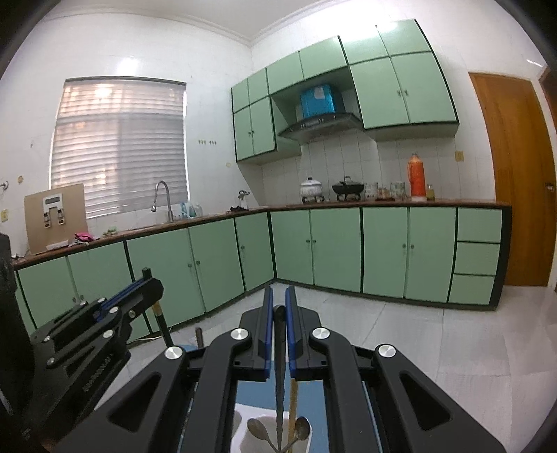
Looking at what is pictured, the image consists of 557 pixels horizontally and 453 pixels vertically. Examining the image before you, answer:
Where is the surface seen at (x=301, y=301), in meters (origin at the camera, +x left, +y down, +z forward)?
(-0.197, 0.555, 1.782)

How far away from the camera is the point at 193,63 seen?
1824 mm

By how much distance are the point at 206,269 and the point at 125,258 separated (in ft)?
2.152

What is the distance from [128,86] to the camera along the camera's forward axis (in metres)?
1.330

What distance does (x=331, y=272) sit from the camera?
1817mm

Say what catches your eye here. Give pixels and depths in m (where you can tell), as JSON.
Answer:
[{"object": "dark metal utensil", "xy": [279, 366]}, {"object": "white holder", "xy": [243, 429]}, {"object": "wooden stick", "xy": [293, 400], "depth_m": 0.162}]

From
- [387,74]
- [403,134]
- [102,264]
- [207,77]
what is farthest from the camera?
[207,77]

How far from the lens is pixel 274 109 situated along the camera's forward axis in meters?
2.022

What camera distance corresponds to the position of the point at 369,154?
187.5 cm

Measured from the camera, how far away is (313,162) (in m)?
2.301

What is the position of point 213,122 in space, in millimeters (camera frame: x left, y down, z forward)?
(764, -1348, 2181)

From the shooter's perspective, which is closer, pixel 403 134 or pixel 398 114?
pixel 398 114

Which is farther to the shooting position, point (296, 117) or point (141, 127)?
point (296, 117)

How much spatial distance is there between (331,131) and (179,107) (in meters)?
1.651

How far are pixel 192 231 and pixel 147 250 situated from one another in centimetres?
37.8

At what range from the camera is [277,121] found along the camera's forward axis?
6.775ft

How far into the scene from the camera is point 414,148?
1.569 meters

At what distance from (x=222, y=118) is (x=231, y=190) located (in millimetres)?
925
